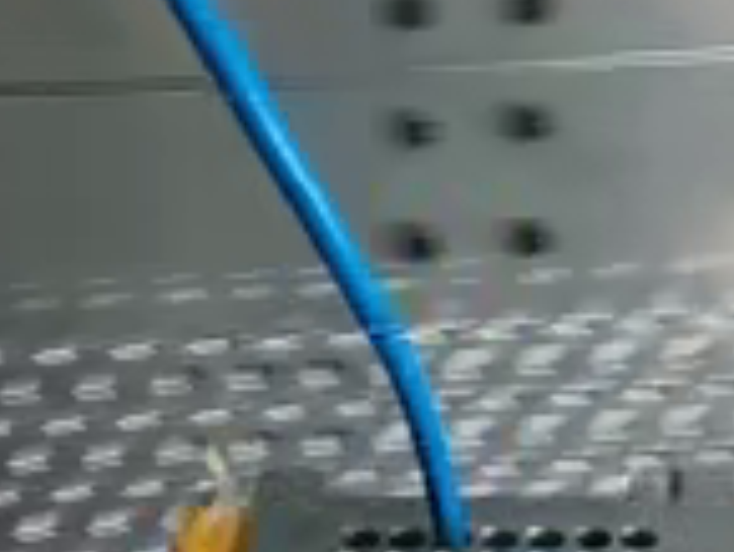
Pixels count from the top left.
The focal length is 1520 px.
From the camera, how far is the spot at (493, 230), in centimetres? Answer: Approx. 40.3 cm.
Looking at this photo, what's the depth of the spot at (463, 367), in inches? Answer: Approx. 16.3 in.
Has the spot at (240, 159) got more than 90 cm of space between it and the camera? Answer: No.
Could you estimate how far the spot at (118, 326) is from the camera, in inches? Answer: Approx. 16.3 in.
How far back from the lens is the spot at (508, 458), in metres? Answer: Approx. 0.421 m.
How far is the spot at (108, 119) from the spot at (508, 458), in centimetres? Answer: Approx. 14.1 cm.
